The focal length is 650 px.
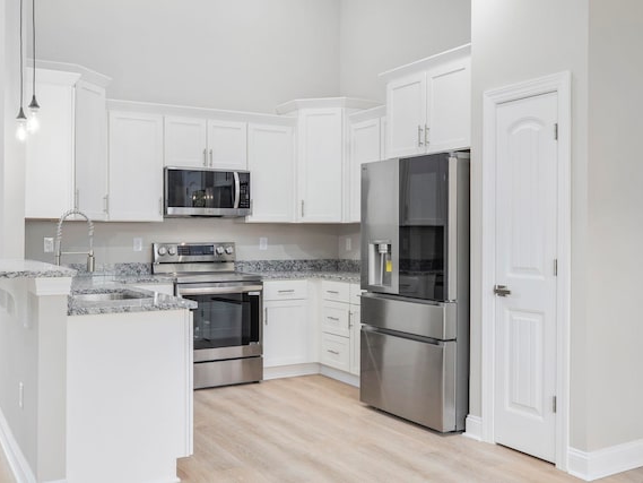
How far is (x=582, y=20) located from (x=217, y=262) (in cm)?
374

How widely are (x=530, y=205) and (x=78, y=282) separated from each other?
10.7 ft

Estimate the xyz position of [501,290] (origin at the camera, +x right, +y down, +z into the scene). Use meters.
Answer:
(1.05, 0.28, 3.82)

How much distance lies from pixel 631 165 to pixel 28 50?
4.48 metres

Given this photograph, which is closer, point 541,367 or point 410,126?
point 541,367

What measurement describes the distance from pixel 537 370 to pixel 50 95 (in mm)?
3748

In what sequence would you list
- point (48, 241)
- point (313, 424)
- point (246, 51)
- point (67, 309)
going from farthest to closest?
point (246, 51) → point (48, 241) → point (313, 424) → point (67, 309)

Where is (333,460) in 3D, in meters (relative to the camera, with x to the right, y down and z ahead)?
(0.07, 1.21, 3.61)

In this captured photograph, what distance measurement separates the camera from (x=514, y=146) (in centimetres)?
374

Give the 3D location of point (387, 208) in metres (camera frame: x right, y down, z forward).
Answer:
(0.45, -0.23, 4.50)

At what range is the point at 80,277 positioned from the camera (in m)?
5.36

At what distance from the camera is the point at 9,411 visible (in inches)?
146

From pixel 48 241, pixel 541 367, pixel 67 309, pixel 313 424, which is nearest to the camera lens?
pixel 67 309

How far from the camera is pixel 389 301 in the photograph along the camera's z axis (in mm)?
4453

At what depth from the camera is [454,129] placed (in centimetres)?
436

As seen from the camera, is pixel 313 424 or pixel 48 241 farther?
pixel 48 241

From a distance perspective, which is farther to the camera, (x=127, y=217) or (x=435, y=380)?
(x=127, y=217)

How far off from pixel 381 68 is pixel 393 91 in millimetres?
1274

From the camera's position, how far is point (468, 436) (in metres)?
4.01

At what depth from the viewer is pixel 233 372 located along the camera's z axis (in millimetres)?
5415

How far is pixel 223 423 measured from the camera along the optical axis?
170 inches

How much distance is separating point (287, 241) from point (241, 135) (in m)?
1.19

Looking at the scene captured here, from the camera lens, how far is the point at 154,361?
3.13 metres
